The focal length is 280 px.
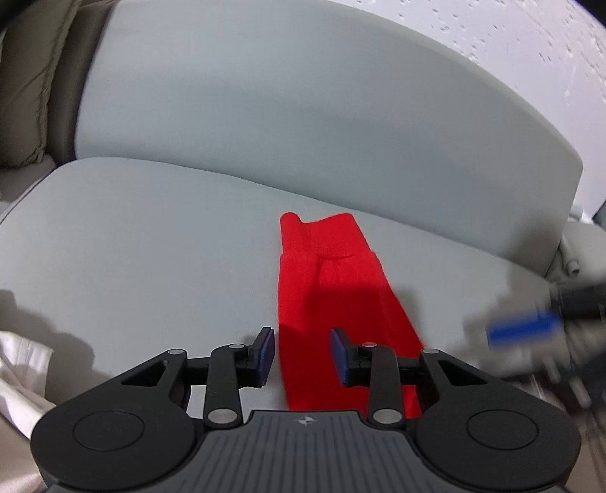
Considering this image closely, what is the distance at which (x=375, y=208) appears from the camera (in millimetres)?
429

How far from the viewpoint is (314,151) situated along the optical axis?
1.236 ft

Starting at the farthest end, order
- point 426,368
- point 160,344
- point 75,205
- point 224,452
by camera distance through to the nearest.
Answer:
point 75,205, point 160,344, point 426,368, point 224,452

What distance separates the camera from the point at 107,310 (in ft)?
0.580

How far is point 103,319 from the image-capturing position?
17.1 cm

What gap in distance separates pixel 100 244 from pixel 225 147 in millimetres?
233

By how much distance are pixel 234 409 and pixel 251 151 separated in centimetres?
38.0

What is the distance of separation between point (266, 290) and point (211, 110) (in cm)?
27.3

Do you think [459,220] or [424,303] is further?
[459,220]

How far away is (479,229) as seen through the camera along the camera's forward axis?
17.20 inches

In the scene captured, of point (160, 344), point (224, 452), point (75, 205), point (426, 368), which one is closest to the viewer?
point (224, 452)

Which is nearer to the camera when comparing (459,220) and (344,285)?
(344,285)

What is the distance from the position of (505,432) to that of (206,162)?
443 millimetres

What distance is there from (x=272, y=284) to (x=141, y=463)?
0.209m

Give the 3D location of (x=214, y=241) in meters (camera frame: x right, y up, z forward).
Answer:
(-0.089, 0.023, 0.259)

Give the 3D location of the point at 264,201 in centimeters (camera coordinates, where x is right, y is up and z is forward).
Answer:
(-5.1, 7.4, 32.3)

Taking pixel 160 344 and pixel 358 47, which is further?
pixel 358 47

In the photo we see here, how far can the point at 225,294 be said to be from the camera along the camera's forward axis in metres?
0.223

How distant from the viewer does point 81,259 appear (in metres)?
0.196

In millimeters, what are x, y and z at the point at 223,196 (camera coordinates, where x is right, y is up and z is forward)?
(-97, 78, 308)

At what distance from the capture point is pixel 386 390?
70 millimetres

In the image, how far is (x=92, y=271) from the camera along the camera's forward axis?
7.58 inches

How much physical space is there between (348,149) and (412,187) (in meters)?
0.116
